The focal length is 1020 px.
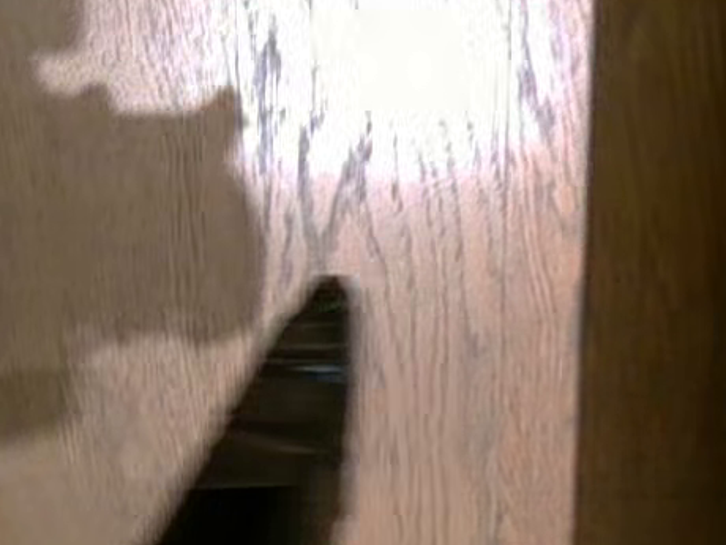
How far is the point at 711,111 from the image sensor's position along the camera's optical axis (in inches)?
21.80

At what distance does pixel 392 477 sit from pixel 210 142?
202 mm

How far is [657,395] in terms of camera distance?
57.6 cm

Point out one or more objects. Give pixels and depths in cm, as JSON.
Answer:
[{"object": "wooden floor", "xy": [400, 201], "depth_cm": 54.1}]

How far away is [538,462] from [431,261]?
5.16 inches

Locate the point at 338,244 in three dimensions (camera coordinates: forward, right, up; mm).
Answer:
(541, -12, 14)

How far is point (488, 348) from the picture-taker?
0.563 metres

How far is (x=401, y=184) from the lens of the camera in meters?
0.539

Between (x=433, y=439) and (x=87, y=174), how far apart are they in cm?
22.5

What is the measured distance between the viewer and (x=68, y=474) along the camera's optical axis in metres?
0.522

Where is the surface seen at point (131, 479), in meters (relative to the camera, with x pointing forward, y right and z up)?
(0.530, -0.118, -0.107)

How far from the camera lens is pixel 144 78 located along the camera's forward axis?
0.512 m

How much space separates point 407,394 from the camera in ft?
1.831

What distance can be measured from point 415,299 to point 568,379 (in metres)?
0.101

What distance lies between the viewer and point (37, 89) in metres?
0.500
